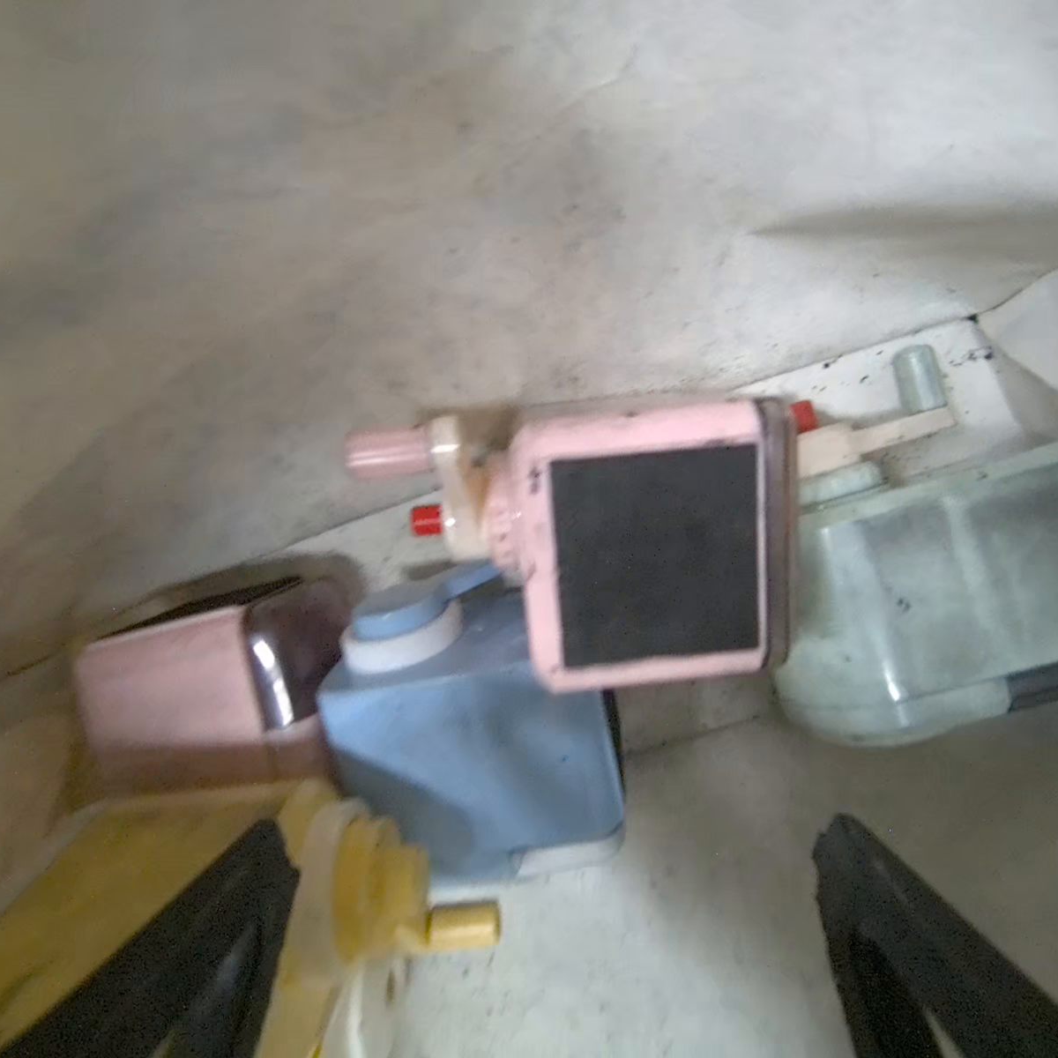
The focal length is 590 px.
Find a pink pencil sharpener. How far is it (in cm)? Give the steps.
Position in the image: (633, 512)
Endpoints: (569, 414), (585, 689)
Size in the image = sqrt((585 - 569)^2 + (689 - 414)^2) = 275 px
True size ≈ 5.6 cm
Distance = focal length * true size / size in the image = 590 * 5.6 / 275 = 12.0 cm
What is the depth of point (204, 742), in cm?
16.3
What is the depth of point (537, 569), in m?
0.13
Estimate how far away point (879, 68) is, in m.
0.09
